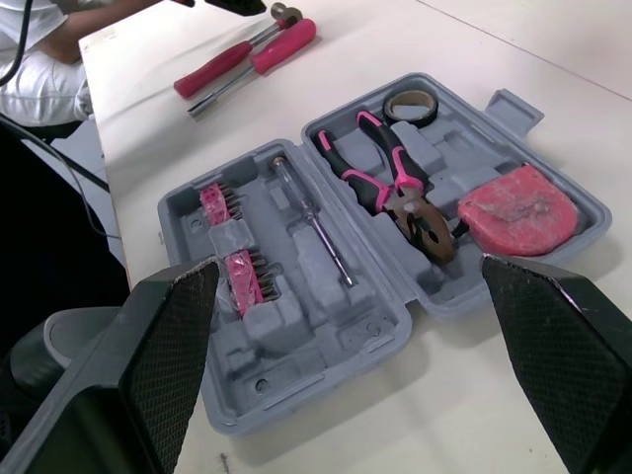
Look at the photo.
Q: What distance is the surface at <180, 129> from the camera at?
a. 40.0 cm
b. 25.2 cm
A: a
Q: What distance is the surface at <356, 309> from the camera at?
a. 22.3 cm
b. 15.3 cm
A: a
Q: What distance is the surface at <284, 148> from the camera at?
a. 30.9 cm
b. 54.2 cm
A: a
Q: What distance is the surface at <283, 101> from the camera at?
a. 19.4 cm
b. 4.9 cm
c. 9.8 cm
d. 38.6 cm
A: d
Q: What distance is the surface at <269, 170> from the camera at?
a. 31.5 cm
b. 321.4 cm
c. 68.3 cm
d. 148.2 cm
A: a
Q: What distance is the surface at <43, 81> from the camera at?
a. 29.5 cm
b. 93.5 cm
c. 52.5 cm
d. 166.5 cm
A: b
